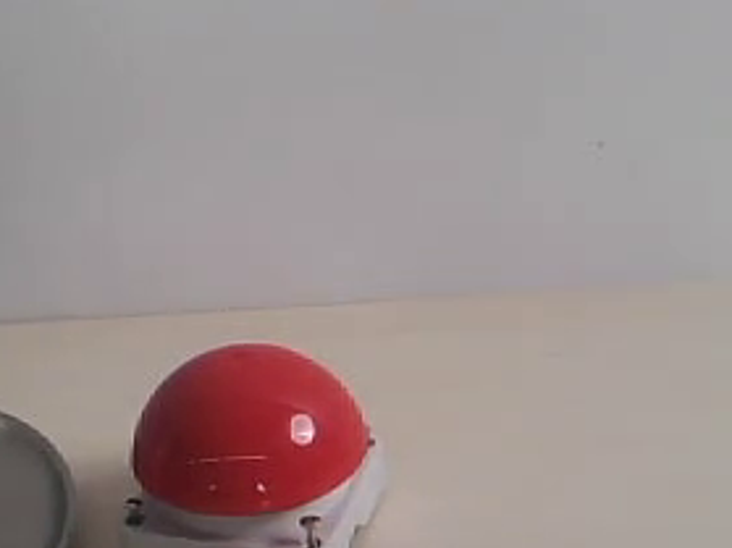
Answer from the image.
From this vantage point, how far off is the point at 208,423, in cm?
46.5 centimetres.

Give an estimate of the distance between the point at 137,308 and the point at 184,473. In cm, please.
26.7 centimetres.

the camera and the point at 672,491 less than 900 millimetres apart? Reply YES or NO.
YES.

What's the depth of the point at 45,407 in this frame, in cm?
62.3 centimetres.

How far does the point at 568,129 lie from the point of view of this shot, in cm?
66.4 centimetres.

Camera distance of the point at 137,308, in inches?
28.2 inches.

